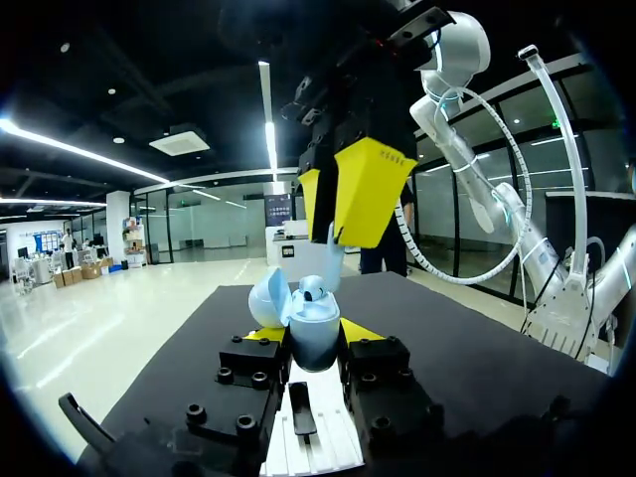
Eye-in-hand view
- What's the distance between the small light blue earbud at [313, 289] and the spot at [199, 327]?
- 430 millimeters.
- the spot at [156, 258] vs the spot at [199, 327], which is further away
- The spot at [156, 258].
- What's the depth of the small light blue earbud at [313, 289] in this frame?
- 106 millimeters.
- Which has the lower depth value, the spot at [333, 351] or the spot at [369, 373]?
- The spot at [369, 373].
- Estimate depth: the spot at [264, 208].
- 4209 millimeters.
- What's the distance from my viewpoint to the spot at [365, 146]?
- 60 millimeters.
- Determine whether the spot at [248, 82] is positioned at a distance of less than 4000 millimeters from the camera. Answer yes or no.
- Yes.
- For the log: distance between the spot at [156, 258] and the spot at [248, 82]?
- 4911 millimeters.
